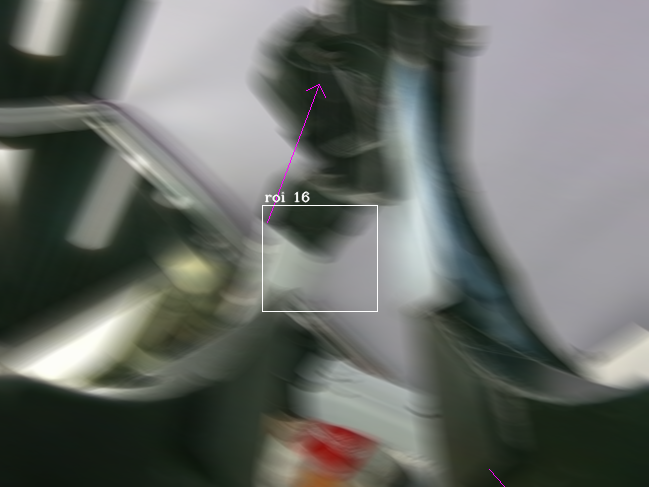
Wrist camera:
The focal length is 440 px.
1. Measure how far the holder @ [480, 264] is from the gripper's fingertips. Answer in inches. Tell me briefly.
Straight-line range from the fingertips to the holder @ [480, 264]: 2.2 inches.
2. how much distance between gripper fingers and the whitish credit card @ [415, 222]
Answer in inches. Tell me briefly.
Distance from the claw tips to the whitish credit card @ [415, 222] is estimated at 1.5 inches.
